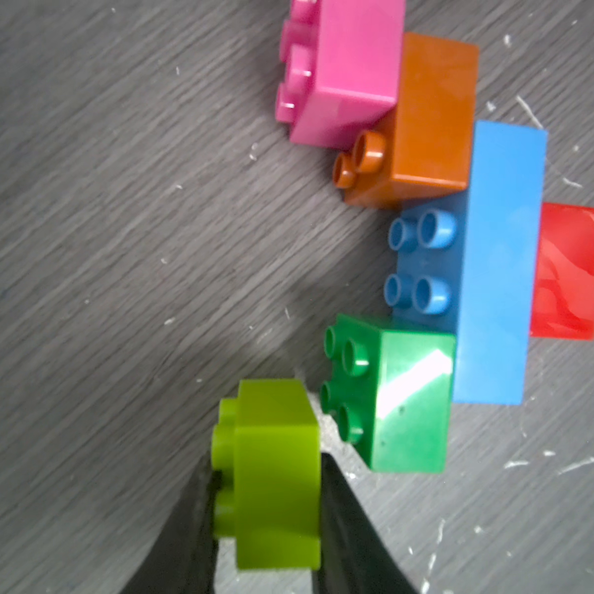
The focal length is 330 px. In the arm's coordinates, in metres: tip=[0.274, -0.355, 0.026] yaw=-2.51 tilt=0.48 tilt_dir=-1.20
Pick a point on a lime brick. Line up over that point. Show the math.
Lime brick: at (269, 479)
Where the gripper would land: (261, 473)
Error right in the image ≈ -0.001 m
Error up in the image ≈ 0.011 m
Image right, in the arm's axes = (cos(yaw), sin(yaw)) = (cos(-2.51), sin(-2.51)) = (-0.807, -0.590)
Image up, in the arm's axes = (-sin(yaw), cos(yaw)) = (0.590, -0.807)
Move = error right × image right + error up × image up = -0.001 × (-0.807, -0.590) + 0.011 × (0.590, -0.807) = (0.007, -0.008) m
Target = tip + move = (0.274, -0.355) + (0.007, -0.008) = (0.281, -0.363) m
Distance to move = √(0.007² + (-0.008)²) = 0.011 m
Lined up before the move (within 0.02 m)? 0.011 < 0.02, so yes
